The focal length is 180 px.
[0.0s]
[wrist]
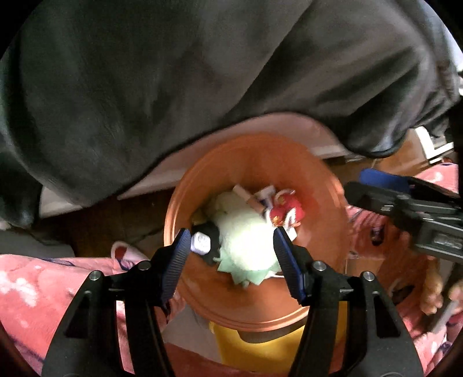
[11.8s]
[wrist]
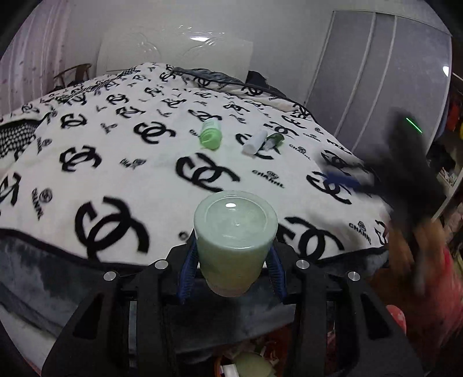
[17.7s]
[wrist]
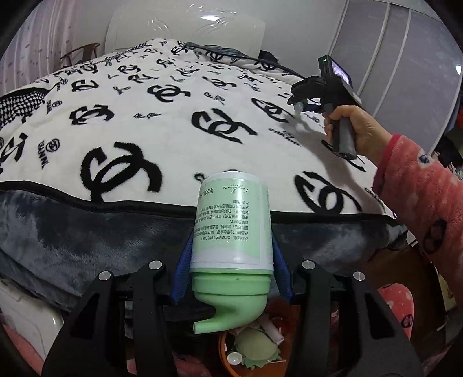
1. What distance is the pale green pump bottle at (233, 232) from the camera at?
0.087 m
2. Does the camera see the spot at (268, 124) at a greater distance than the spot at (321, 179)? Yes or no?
yes
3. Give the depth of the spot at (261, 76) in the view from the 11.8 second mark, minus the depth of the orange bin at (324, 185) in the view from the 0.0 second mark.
1.631 m
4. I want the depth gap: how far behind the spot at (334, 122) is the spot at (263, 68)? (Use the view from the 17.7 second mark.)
0.516 m
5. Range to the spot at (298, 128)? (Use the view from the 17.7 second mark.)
0.367 m
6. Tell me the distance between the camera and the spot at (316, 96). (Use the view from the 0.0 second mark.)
0.141 m
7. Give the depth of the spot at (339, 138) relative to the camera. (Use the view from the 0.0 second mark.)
0.165 m
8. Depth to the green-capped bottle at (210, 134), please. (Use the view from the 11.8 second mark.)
0.367 m
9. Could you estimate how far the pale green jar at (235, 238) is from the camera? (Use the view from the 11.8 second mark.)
0.082 m
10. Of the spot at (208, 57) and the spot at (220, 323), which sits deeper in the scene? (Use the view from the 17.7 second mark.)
the spot at (208, 57)
